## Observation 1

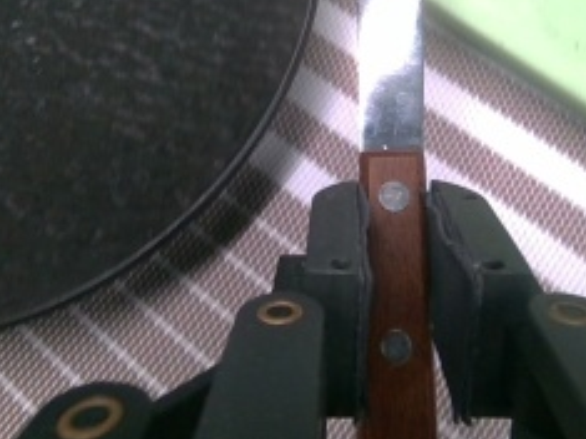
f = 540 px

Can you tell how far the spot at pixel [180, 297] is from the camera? approximately 0.155 m
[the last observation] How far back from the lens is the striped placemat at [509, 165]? approximately 0.151 m
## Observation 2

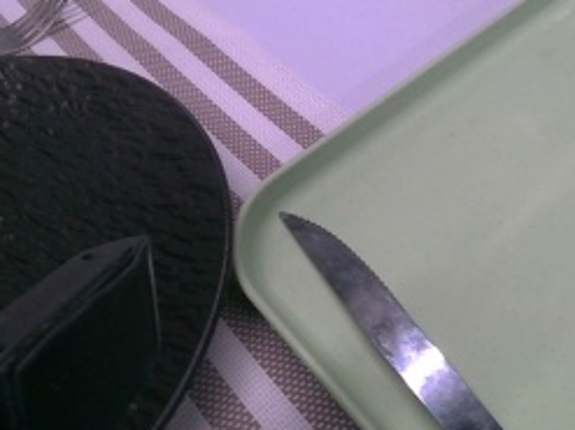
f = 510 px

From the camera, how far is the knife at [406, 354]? approximately 0.155 m
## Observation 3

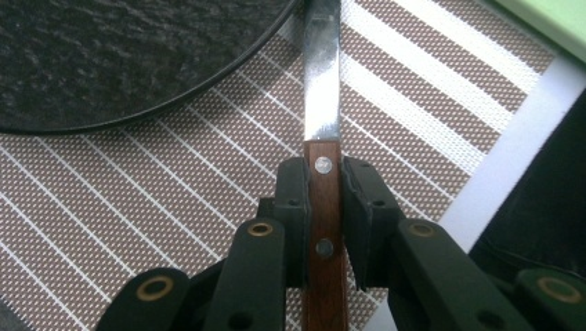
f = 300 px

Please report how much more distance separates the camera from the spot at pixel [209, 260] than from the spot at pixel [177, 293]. approximately 0.065 m
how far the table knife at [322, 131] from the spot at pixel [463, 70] approximately 0.077 m
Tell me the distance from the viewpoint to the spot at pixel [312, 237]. approximately 0.089 m
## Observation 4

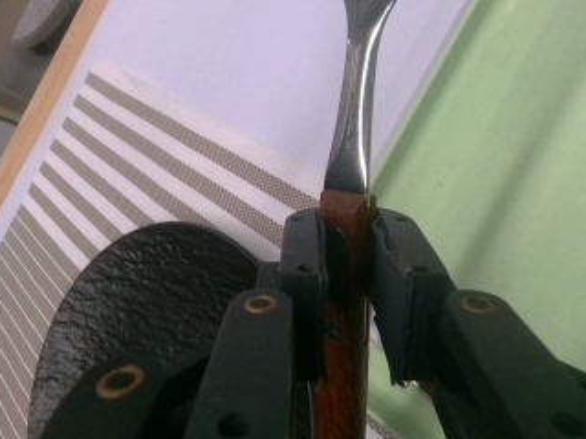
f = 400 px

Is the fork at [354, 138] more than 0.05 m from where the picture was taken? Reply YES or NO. YES
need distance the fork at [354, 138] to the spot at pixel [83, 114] approximately 0.326 m
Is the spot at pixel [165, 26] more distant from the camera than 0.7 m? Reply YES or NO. NO
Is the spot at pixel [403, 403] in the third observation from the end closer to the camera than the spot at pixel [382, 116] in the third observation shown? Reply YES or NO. NO
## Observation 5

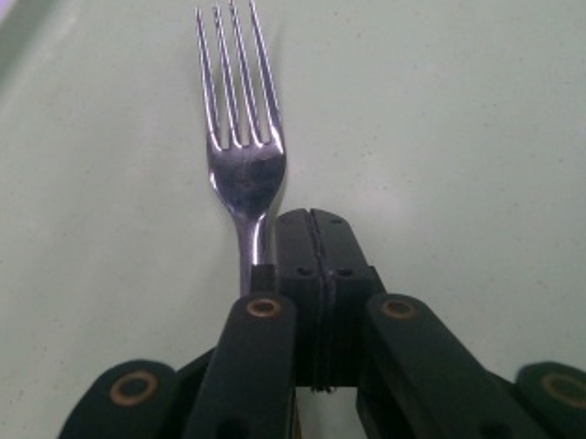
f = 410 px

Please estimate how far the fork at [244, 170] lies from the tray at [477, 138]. approximately 0.071 m
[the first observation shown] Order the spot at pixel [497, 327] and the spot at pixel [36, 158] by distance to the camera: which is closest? the spot at pixel [497, 327]
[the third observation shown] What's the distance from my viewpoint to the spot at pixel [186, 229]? approximately 0.122 m
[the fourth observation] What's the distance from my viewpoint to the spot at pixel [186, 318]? approximately 0.234 m
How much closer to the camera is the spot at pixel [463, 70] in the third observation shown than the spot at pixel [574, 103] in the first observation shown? 0.021 m
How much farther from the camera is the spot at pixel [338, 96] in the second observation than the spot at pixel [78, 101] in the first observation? 0.066 m
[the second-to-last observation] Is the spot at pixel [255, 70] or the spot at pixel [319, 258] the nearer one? the spot at pixel [319, 258]
